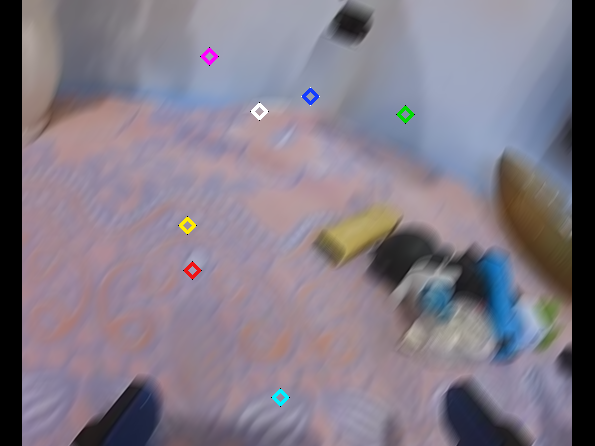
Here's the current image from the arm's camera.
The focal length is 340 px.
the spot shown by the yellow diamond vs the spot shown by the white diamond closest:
the spot shown by the yellow diamond
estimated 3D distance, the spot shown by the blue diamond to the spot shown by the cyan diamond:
27.6 centimeters
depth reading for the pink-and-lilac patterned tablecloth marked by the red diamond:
16.4 centimeters
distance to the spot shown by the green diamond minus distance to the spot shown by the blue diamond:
11.6 centimeters
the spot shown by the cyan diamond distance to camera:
12.7 centimeters
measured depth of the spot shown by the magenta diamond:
35.0 centimeters
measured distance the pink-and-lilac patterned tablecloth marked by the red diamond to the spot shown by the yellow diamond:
3.4 centimeters
